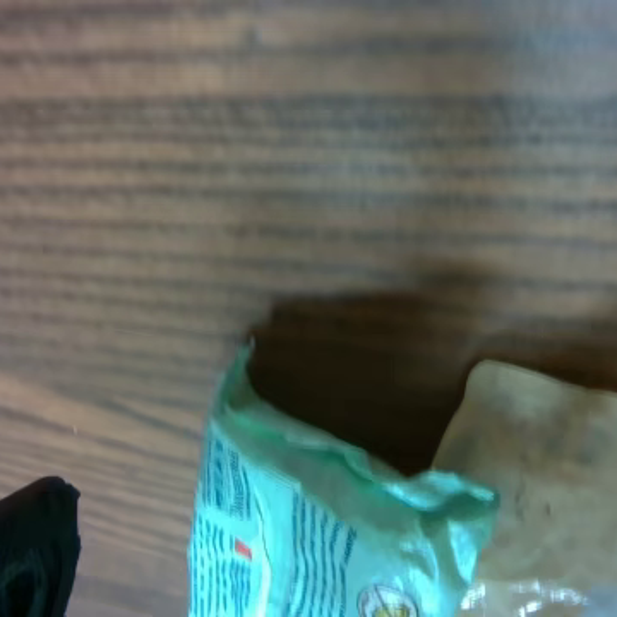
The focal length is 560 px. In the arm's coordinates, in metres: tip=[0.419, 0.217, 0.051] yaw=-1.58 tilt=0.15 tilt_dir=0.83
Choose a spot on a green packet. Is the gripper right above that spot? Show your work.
Green packet: pixel (321, 513)
Spot straight below the gripper: (377, 448)
Gap right in the picture ≈ -0.011 m
Gap up in the picture ≈ -0.013 m
Picture right, in the arm's axes = (cos(yaw), sin(yaw)) = (cos(-1.58), sin(-1.58)) = (-0.009, -1.000)
Picture up, in the arm's axes = (-sin(yaw), cos(yaw)) = (1.000, -0.009)
Move = gap right · picture right + gap up · picture up = -0.011 · (-0.009, -1.000) + (-0.013) · (1.000, -0.009) = (-0.013, 0.011) m
Goal = tip + move = (0.419, 0.217) + (-0.013, 0.011) = (0.406, 0.228) m
Distance to move = √((-0.013)² + 0.011²) = 0.017 m
Lined up (within 0.02 m)? 0.017 < 0.02, so yes
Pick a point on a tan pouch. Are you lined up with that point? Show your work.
Tan pouch: pixel (561, 455)
Spot straight below the gripper: (377, 448)
Gap right in the picture ≈ 0.039 m
Gap up in the picture ≈ -0.006 m
Picture right, in the arm's axes = (cos(yaw), sin(yaw)) = (cos(-1.58), sin(-1.58)) = (-0.009, -1.000)
Picture up, in the arm's axes = (-sin(yaw), cos(yaw)) = (1.000, -0.009)
Move = gap right · picture right + gap up · picture up = 0.039 · (-0.009, -1.000) + (-0.006) · (1.000, -0.009) = (-0.006, -0.039) m
Goal = tip + move = (0.419, 0.217) + (-0.006, -0.039) = (0.413, 0.178) m
Distance to move = √((-0.006)² + (-0.039)²) = 0.039 m
Lined up (within 0.02 m)? 0.039 ≥ 0.02, so no
